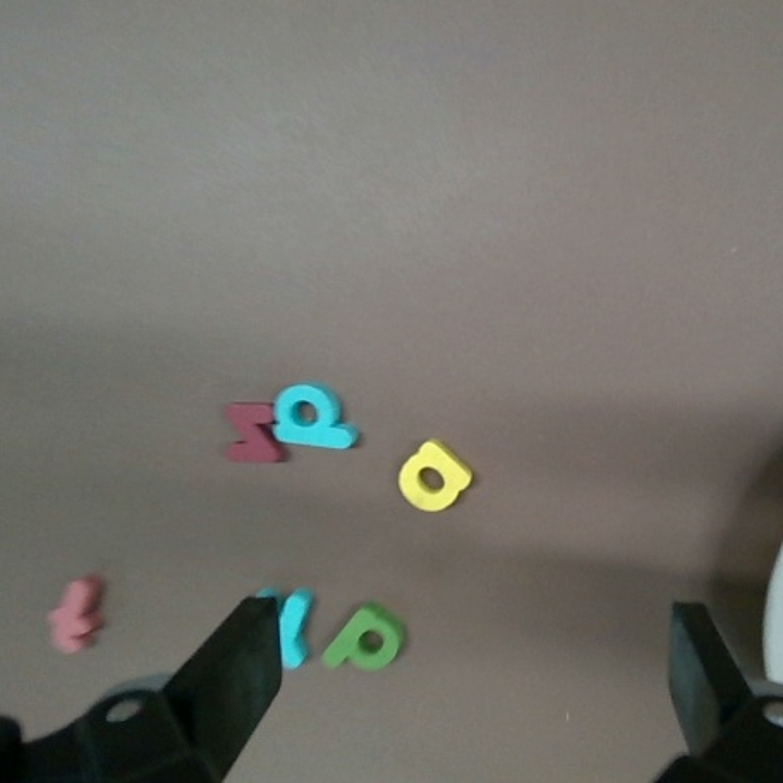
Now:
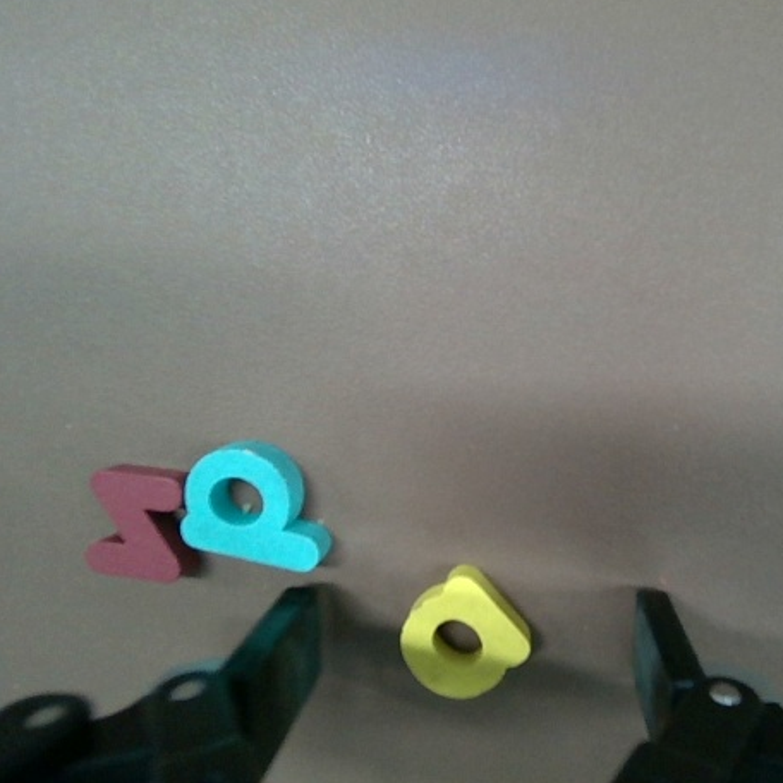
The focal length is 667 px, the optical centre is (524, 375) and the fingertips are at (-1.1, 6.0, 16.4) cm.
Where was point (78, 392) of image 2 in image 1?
[209, 364]
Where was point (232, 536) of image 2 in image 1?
[302, 433]
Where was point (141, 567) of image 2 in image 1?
[253, 455]
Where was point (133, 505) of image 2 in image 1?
[245, 422]
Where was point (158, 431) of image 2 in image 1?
[257, 381]
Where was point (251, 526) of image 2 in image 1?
[312, 427]
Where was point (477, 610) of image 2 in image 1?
[439, 461]
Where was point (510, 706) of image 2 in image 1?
[461, 514]
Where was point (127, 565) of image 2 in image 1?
[245, 455]
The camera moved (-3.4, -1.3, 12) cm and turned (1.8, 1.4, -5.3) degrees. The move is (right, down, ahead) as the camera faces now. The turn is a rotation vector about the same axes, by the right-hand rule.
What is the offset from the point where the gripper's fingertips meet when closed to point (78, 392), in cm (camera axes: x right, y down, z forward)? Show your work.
Same point in image 1: (209, 364)
Lens distortion: small
With the camera's turn undone = (209, 364) rotated by (-1.8, -1.4, 5.3) degrees = (191, 355)
Disparity in x = 191 - 78 = 113 px
Pixels from centre = 191 - 524 = -333 px
Depth = (focal length * move right - pixels from centre * move ahead) / disparity = (667 * (-3.4) - (-333) * 12) / 113 = (-2267.8 - (-3996)) / 113 = 1728.2 / 113 = 15.3 cm
Right of the camera ≈ -10.4 cm
Down from the camera ≈ 0.4 cm
From the fingertips = (right, down, depth) - fingertips = (-10.4, 0.4, 15.3) - (-1.1, 6.0, 16.4) = (-9.3, -5.6, -1.1) cm
Would closing now pinch that exact spot? no
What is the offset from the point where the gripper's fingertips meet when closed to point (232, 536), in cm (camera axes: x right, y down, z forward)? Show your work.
Same point in image 1: (302, 433)
Lens distortion: small
With the camera's turn undone = (302, 433) rotated by (-1.8, -1.4, 5.3) degrees = (278, 433)
Disparity in y = 433 - 536 = -103 px
Pixels from centre = 433 - 375 = 58 px
Depth = (focal length * move down - pixels from centre * move ahead) / disparity = (667 * (-1.3) - 58 * 12) / (-103) = (-867.1 - 696) / (-103) = -1563.1 / (-103) = 15.2 cm
Right of the camera = (x - centre x) * depth / focal length = (232 - 524) * 15.2 / 667 = -6.7 cm
Down from the camera = (y - centre y) * depth / focal length = (536 - 375) * 15.2 / 667 = 3.7 cm
From the fingertips = (right, down, depth) - fingertips = (-6.7, 3.7, 15.2) - (-1.1, 6.0, 16.4) = (-5.6, -2.3, -1.2) cm
Would closing now pinch that exact spot? no
